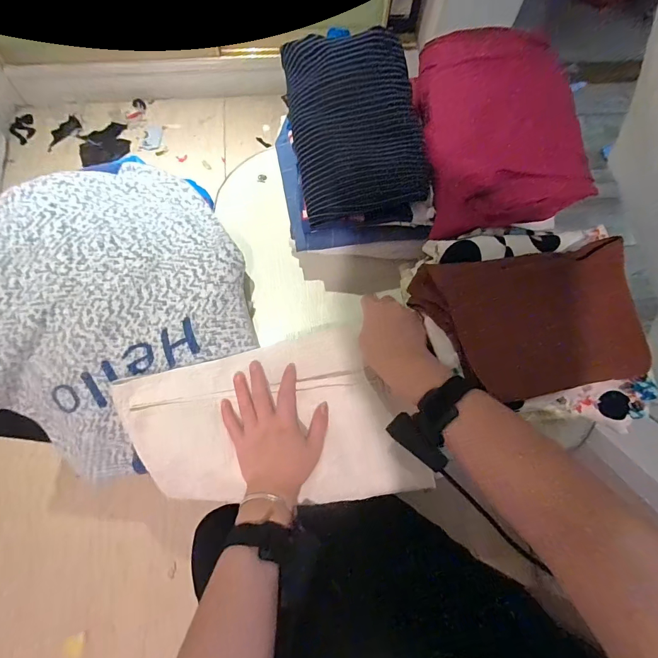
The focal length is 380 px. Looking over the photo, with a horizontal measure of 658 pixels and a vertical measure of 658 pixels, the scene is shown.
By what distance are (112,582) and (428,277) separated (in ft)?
3.483

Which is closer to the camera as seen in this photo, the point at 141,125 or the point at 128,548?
the point at 128,548

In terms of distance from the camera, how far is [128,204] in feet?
1.852

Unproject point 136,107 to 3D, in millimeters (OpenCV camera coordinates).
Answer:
(-696, -801, 1357)

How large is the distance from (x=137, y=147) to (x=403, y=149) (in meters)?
1.203

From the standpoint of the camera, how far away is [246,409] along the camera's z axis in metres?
0.478

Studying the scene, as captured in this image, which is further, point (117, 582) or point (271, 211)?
point (117, 582)

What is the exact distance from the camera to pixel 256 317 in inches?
22.10

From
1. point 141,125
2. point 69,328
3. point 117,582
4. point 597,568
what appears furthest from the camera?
point 141,125

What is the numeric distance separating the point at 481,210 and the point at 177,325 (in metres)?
0.413

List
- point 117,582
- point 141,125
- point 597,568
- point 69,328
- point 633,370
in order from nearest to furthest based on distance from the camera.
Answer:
point 597,568 → point 633,370 → point 69,328 → point 117,582 → point 141,125

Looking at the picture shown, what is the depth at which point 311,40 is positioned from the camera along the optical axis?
1.530 ft

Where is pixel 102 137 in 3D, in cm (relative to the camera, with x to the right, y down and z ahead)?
(-78.9, -66.6, 130.7)

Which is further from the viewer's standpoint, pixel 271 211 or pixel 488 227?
pixel 271 211

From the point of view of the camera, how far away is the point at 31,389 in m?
0.519

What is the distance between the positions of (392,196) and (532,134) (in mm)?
175

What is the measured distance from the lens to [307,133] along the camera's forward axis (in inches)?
18.71

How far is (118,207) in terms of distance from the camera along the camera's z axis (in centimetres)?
55.6

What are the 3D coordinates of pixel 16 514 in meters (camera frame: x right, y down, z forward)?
(-0.826, 0.490, 0.990)

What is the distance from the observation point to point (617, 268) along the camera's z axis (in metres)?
0.408

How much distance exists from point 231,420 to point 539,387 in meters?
0.379

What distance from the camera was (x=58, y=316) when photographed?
48.3 cm

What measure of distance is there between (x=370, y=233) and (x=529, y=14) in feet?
3.697
